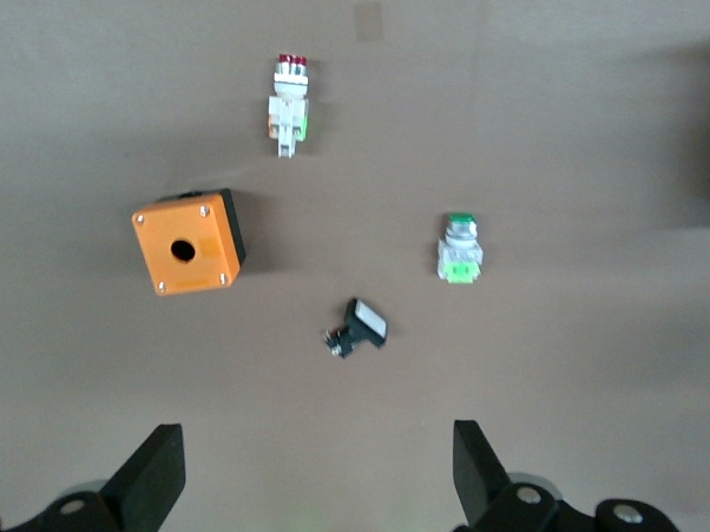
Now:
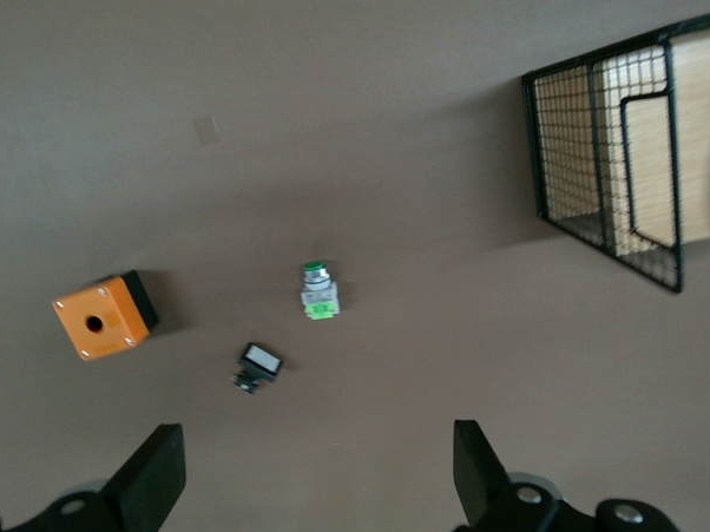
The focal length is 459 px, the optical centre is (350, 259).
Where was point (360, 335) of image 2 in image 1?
[484, 306]
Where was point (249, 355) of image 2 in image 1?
[357, 313]
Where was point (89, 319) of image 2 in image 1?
[176, 243]
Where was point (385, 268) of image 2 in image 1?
[536, 232]
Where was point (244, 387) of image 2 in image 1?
[337, 349]
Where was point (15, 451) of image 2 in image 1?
[27, 391]
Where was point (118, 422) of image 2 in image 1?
[166, 372]
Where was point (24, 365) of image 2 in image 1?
[56, 288]
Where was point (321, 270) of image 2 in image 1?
[470, 225]
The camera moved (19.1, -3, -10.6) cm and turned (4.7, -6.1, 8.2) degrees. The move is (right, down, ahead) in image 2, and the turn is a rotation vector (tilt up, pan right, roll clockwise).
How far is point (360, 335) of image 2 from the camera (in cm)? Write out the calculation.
Same point in image 1: (484, 306)
Lens distortion: small
Corrected for the turn = (484, 306) rotated by (-4.7, 6.1, -8.2) degrees = (549, 323)
Shift in x = 549 - 360 = 189 px
Pixels from centre = 549 - 350 = 199 px
Depth = (focal length × move right - pixels from centre × move ahead) / shift = (459 × 19.1 - 199 × (-10.6)) / 189 = (8766.9 - (-2109.4)) / 189 = 10876.3 / 189 = 57.5 cm
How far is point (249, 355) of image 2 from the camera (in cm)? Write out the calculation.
Same point in image 1: (357, 313)
Lens distortion: small
Corrected for the turn = (357, 313) rotated by (-4.7, 6.1, -8.2) degrees = (417, 347)
Shift in x = 417 - 249 = 168 px
Pixels from centre = 417 - 350 = 67 px
Depth = (focal length × move right - pixels from centre × move ahead) / shift = (459 × 19.1 - 67 × (-10.6)) / 168 = (8766.9 - (-710.2)) / 168 = 9477.1 / 168 = 56.4 cm
